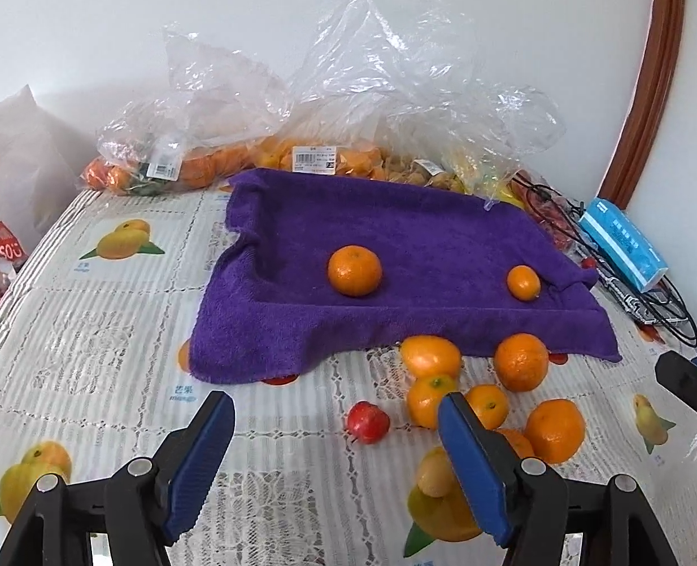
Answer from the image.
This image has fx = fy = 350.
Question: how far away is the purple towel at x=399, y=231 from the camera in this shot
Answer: 36.9 cm

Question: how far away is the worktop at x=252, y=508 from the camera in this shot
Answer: 14.4 cm

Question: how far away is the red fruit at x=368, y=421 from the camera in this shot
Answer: 17.7 cm

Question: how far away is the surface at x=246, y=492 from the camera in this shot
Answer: 15.1 cm

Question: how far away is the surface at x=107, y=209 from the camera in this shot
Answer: 32.2 cm

